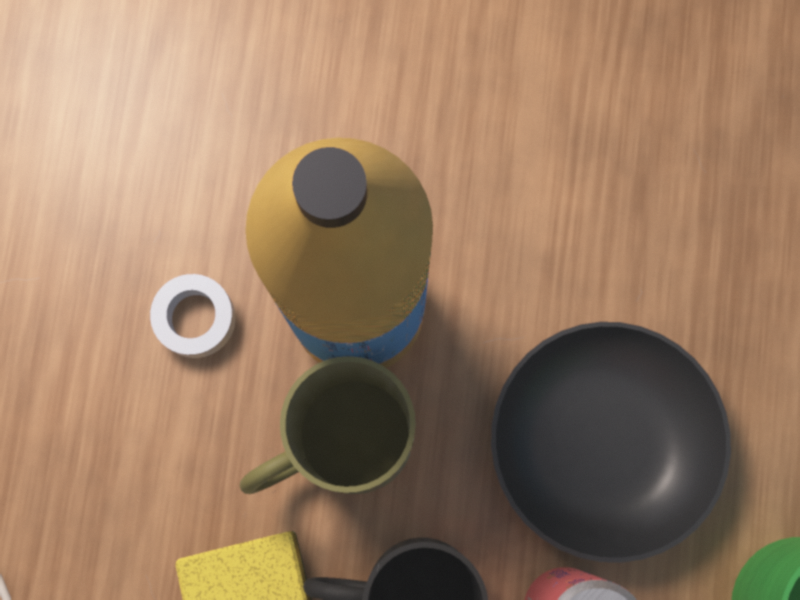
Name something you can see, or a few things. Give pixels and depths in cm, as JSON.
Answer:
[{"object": "bowl", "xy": [611, 442], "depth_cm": 76.2}, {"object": "mug", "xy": [341, 429], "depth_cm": 76.3}]

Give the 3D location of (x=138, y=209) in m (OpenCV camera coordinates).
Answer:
(-0.176, -0.061, 0.793)

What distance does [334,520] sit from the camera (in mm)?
757

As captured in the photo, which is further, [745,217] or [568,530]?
[745,217]

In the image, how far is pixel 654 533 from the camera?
0.736 metres

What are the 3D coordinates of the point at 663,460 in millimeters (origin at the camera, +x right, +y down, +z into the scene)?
(170, 103, 760)

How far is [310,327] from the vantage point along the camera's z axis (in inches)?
23.13

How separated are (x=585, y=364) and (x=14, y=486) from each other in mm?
378

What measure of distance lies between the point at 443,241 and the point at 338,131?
0.104 m

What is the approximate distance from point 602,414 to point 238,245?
0.265 metres

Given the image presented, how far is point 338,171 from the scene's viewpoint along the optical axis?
18.71 inches

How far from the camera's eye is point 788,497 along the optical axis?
76.0 cm

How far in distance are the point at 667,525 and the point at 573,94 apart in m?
0.294

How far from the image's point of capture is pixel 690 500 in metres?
0.740

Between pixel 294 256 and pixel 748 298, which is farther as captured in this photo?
pixel 748 298

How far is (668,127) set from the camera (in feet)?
2.632

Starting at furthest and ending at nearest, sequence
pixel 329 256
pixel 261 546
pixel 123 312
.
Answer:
pixel 123 312 > pixel 261 546 > pixel 329 256

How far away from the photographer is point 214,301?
2.502 ft
